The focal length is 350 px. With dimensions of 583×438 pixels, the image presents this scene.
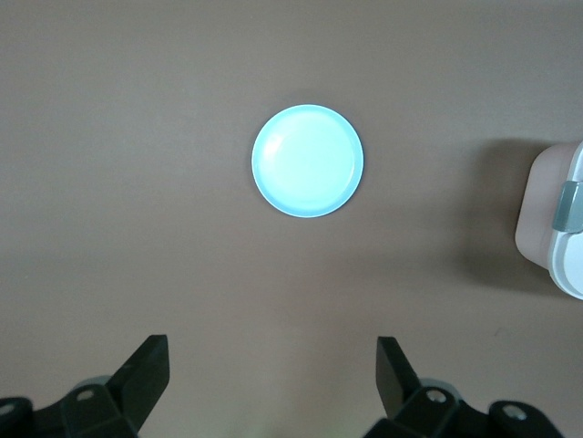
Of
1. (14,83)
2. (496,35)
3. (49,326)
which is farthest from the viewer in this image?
(49,326)

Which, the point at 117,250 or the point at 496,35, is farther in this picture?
the point at 117,250

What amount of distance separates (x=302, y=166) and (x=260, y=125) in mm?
100

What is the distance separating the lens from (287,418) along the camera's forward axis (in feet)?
2.233

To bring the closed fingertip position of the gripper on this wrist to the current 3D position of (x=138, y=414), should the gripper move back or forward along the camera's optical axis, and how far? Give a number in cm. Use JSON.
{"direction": "back", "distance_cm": 3.9}

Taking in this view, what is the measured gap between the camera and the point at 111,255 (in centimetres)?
64.9

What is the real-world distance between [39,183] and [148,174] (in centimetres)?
20.4

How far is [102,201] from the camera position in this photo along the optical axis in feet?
2.081

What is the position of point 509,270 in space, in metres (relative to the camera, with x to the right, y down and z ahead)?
(0.379, 0.084, 0.616)

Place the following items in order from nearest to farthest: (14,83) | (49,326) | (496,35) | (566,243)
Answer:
(566,243)
(496,35)
(14,83)
(49,326)

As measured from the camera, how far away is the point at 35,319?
676 mm

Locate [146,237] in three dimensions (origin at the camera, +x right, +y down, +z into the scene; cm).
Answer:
(-27.0, 2.7, 64.1)

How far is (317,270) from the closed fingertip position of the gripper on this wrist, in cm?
47.3

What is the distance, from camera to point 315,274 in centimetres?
63.5

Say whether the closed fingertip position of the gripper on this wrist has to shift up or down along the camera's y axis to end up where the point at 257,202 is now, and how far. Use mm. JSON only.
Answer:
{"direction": "up", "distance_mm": 99}

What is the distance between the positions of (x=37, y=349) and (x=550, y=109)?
40.38 inches

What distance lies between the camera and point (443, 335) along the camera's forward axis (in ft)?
2.099

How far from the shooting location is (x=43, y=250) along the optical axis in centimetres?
65.4

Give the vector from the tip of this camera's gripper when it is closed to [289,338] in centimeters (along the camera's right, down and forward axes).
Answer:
(0.1, 15.1, 49.1)

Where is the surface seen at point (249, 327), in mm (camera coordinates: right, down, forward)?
(-84, 194, 657)

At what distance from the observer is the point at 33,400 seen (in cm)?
70.2

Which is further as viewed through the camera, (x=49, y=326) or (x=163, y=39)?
(x=49, y=326)

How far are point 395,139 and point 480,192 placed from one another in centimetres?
17.1

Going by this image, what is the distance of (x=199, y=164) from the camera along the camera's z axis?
2.022ft

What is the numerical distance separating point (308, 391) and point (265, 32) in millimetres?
646

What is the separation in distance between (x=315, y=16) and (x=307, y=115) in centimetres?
15.8

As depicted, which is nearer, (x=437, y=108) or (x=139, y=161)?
(x=437, y=108)
